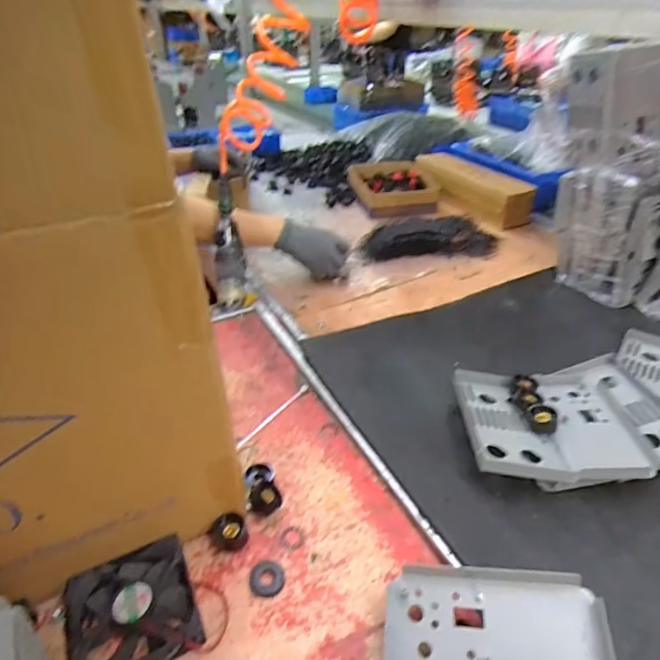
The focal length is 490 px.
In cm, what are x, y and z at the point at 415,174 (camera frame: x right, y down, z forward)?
(21.1, -38.3, 120.6)

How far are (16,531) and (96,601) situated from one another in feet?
0.332

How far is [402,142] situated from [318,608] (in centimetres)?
116.5

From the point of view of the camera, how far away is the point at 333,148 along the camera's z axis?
4.498ft

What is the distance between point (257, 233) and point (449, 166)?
1.760 ft

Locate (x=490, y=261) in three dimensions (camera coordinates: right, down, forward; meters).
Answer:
(0.299, -0.128, 0.918)

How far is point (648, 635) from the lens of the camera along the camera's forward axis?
1.193 feet

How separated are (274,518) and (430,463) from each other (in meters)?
0.172

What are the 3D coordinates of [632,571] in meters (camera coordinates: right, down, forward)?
(0.250, 0.199, 0.405)

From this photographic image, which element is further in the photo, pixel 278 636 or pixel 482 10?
pixel 482 10

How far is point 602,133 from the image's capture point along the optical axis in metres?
0.708

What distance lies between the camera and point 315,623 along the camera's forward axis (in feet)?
1.330

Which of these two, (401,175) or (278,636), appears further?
(401,175)

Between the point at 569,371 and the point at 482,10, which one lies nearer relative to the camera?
the point at 569,371

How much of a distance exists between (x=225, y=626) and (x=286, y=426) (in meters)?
0.225

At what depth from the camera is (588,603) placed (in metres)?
0.367

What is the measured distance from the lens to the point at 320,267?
85.2 centimetres

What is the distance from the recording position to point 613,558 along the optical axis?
0.417 meters

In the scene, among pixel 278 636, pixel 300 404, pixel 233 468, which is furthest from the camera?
pixel 300 404

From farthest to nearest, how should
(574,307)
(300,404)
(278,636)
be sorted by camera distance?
(574,307) → (300,404) → (278,636)

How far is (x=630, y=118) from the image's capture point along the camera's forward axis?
2.169 feet

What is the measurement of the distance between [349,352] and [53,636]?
43.8 centimetres

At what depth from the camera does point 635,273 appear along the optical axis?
74.7 cm
